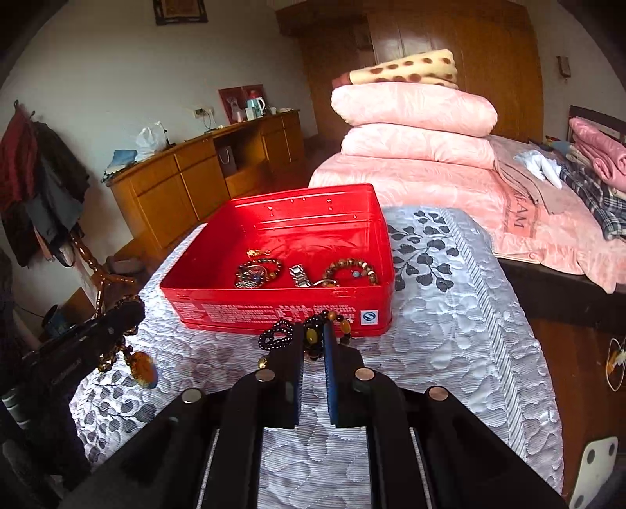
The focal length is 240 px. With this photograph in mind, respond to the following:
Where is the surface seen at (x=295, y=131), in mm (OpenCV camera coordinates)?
(-213, -1620, 2552)

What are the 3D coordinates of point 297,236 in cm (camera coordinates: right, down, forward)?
(-2.6, -4.9, 38.9)

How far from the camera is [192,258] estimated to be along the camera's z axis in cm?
29.3

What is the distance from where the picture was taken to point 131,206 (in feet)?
4.12

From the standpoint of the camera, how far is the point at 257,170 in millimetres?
2062

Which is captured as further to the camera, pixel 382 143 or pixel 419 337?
pixel 382 143

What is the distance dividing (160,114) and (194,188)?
887mm

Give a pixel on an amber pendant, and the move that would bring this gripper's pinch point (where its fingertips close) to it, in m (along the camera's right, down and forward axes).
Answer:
[143,368], offset (-0.139, 0.046, 0.017)

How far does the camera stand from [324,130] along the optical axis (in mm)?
3701

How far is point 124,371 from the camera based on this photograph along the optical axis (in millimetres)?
216

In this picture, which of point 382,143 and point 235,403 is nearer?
point 235,403

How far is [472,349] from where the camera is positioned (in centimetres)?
18.2

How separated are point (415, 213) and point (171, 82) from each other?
7.939 feet

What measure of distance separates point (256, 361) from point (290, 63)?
13.598 ft

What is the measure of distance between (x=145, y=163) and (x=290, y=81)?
2869 mm

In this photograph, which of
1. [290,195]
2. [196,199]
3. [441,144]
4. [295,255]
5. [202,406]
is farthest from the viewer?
[196,199]

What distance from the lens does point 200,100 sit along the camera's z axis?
1.78 m

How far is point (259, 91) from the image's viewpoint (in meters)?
2.43
